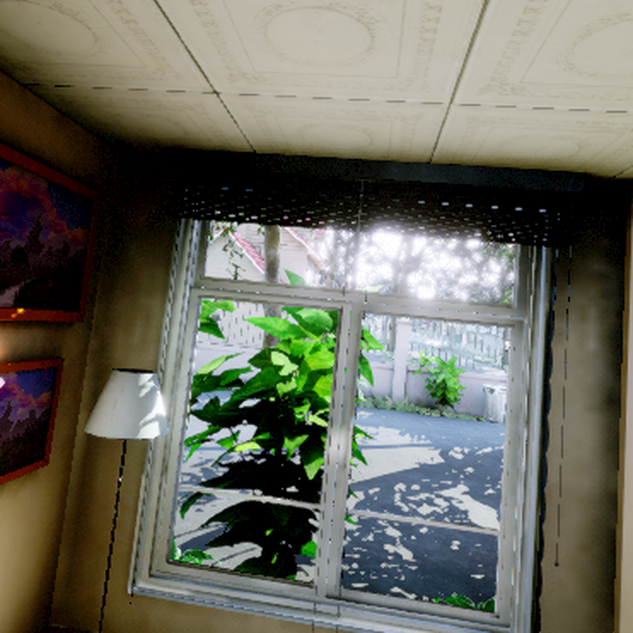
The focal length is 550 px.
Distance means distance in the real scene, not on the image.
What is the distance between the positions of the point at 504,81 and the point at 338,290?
1554 millimetres

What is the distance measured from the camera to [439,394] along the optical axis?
50.0 ft

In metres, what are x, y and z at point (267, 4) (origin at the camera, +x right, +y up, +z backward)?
(-0.15, 0.96, -1.57)

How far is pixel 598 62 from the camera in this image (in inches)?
69.0

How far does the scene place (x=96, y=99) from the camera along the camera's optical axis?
97.9 inches

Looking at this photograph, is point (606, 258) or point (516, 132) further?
point (606, 258)

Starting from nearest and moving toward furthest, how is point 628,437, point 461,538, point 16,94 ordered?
point 16,94 < point 628,437 < point 461,538

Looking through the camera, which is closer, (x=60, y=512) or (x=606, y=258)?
(x=606, y=258)

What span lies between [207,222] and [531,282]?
1.92 metres

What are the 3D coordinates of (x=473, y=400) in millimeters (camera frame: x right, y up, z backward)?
(4513, -2312, -16253)

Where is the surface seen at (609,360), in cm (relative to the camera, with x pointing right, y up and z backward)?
(158, -22, -302)

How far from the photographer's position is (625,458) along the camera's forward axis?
2944 millimetres

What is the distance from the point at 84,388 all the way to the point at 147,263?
2.72ft

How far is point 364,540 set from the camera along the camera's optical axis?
19.9 feet

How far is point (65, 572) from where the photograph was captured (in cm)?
330

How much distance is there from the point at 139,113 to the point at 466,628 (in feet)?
10.3

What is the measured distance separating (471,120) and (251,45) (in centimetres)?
105

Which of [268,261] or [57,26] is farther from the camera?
[268,261]

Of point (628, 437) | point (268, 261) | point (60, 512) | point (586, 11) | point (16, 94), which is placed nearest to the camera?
point (586, 11)

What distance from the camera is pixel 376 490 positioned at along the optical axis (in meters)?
7.87

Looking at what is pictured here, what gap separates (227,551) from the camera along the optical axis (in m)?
5.38

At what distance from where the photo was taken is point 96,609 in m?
3.27

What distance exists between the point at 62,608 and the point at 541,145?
3619 millimetres
